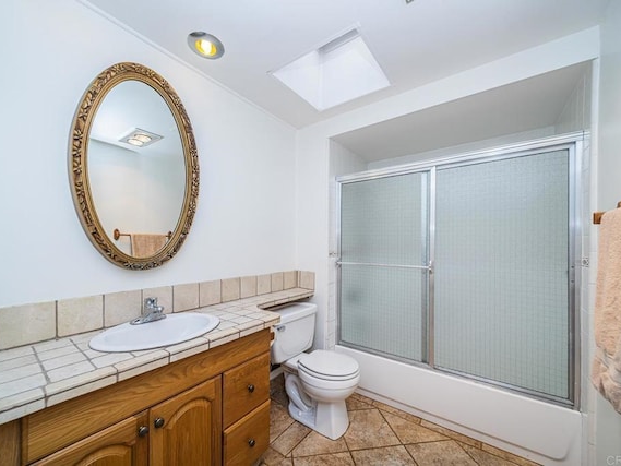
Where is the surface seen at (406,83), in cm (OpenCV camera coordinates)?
(63, -99, 173)

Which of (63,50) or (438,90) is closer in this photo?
(63,50)

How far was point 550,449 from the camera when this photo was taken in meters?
1.41

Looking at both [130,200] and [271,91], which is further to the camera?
[271,91]

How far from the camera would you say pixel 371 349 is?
6.79ft

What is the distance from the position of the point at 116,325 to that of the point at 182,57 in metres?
1.48

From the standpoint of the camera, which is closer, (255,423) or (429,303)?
(255,423)

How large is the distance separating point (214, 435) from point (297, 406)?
2.80 ft

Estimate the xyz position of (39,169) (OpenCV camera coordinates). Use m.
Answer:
(-1.09, -0.25, 0.98)

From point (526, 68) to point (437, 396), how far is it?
2040mm

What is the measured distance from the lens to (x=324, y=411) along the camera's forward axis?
1.63 metres

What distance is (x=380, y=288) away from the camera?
82.4 inches

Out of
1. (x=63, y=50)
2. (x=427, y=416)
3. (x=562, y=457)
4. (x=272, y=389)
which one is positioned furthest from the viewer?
(x=272, y=389)

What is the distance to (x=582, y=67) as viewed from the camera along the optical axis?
4.49 feet

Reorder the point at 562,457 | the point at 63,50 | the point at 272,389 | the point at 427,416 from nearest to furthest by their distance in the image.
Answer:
the point at 63,50 < the point at 562,457 < the point at 427,416 < the point at 272,389

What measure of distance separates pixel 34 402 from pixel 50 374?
0.13 m

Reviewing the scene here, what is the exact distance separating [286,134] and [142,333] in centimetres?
183

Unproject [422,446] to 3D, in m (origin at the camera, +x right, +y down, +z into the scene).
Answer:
(0.66, 1.26, 1.53)

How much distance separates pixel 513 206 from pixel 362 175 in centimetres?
102

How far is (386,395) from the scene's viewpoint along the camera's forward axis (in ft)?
6.26

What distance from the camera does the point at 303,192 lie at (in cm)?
232

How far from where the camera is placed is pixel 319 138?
2.25m

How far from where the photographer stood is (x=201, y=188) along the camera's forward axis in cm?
157
